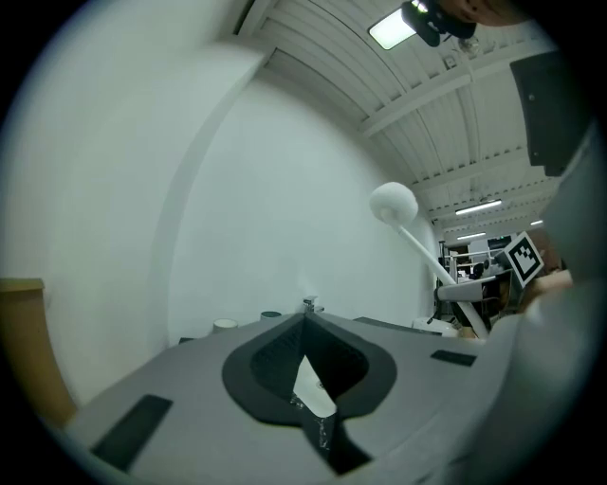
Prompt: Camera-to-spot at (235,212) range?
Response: 61.2 centimeters.

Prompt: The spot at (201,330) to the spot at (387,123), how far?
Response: 262.3 centimeters.

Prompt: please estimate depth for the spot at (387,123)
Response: 139.7 centimeters.

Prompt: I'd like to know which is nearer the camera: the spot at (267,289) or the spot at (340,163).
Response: The spot at (267,289).

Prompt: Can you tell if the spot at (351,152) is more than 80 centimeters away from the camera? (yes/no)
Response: Yes.

